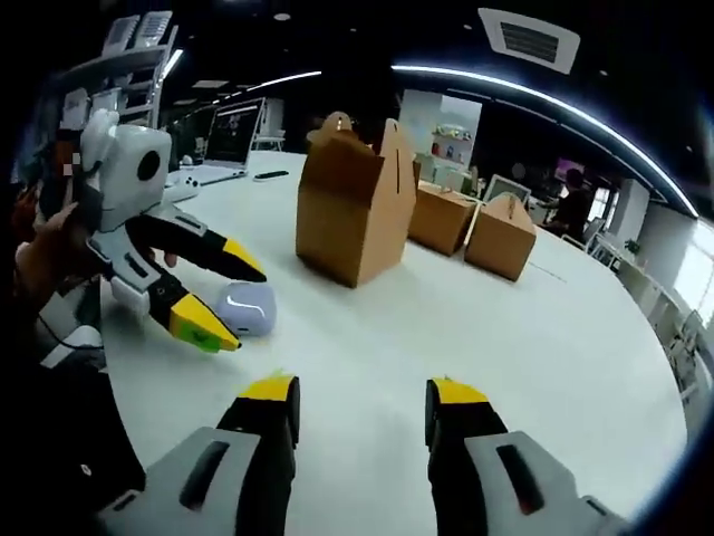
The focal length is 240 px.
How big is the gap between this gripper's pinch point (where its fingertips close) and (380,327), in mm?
71

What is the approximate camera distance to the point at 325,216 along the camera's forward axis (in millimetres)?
228

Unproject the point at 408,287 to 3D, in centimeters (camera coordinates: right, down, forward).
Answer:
(5.2, 2.0, 25.7)

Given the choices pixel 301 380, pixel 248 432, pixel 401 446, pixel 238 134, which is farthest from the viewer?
pixel 238 134

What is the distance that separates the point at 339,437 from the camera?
4.41 inches

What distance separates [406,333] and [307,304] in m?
0.092

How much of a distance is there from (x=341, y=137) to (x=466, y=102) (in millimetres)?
4370

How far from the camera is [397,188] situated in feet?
0.729

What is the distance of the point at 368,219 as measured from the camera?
202mm

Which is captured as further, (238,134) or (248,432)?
(238,134)

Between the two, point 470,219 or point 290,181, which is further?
point 290,181

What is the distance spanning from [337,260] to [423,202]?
7.19 inches

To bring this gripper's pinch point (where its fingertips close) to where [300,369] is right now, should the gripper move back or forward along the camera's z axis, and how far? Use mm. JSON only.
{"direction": "forward", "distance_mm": 22}

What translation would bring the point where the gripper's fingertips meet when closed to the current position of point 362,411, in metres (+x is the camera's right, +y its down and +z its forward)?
(-0.011, 0.034, 0.002)

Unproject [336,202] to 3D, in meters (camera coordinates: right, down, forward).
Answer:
(-0.024, -0.063, 0.215)

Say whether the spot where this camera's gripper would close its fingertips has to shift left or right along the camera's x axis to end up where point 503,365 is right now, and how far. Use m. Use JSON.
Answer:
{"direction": "right", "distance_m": 0.116}

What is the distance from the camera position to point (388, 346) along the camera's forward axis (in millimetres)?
181

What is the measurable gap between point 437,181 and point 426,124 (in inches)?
85.63

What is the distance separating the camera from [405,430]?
120 mm

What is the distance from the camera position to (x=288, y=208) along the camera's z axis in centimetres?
42.0

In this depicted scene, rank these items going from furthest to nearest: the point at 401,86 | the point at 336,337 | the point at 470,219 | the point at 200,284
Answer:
1. the point at 401,86
2. the point at 470,219
3. the point at 200,284
4. the point at 336,337

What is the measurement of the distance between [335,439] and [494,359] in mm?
153

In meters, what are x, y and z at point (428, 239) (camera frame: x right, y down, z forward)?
(0.105, -0.047, 0.358)

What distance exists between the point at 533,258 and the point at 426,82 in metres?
5.169

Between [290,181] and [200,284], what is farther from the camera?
[290,181]

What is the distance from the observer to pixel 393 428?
121 mm

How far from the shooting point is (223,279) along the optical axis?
0.215 meters
